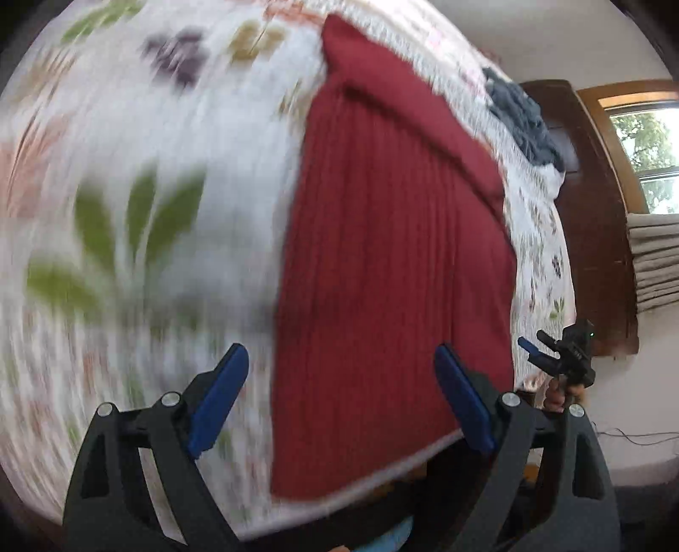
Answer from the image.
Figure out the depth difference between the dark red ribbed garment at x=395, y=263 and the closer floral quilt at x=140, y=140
~4.9 inches.

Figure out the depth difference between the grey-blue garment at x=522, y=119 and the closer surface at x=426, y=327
~20.8 inches.

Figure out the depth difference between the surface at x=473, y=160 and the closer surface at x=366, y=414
~8.8 inches.

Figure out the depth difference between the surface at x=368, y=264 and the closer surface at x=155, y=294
~3.8 inches.

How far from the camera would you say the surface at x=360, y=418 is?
~7.2 inches.

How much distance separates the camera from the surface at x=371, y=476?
~7.3 inches.

